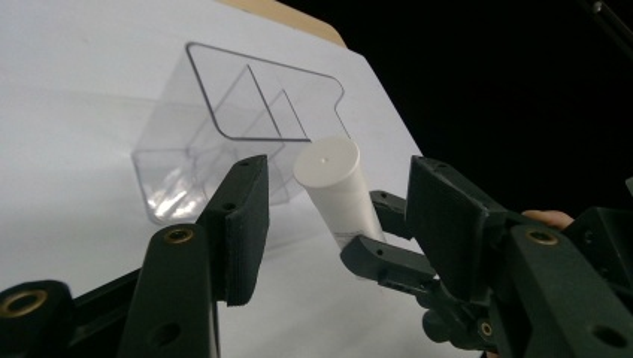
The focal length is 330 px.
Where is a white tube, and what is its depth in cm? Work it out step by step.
Pixel: (329, 172)
Edge pixels: (313, 201), (366, 186)
Span in pixels = √((366 - 313)² + (201 - 186)²) = 55 px
True span ≈ 2.2 cm
Depth = focal length × true span / span in pixels = 330 × 2.2 / 55 = 13.2 cm
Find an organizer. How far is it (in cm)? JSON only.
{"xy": [247, 106], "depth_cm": 22.9}
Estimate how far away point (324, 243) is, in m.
0.305
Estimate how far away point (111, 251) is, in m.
0.188
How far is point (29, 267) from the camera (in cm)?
16.2
